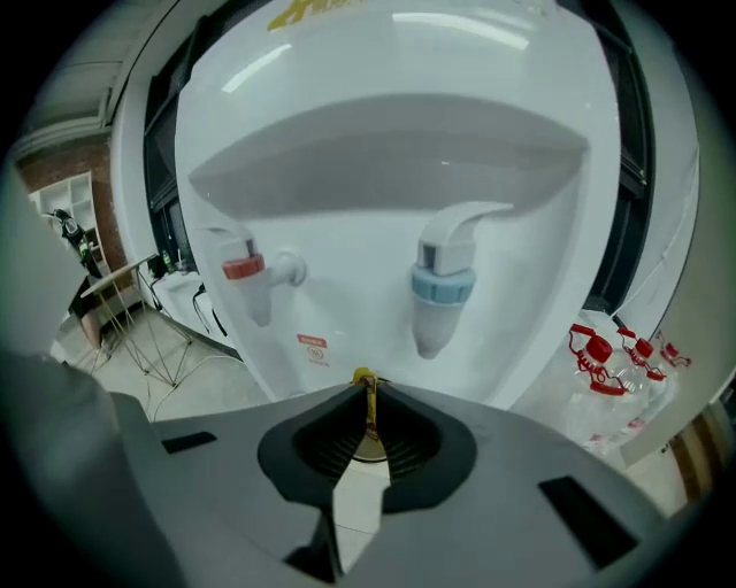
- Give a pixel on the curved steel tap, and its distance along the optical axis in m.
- no curved steel tap in this image
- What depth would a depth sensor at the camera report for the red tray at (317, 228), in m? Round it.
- not in view
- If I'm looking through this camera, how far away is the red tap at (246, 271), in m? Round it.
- 0.09 m
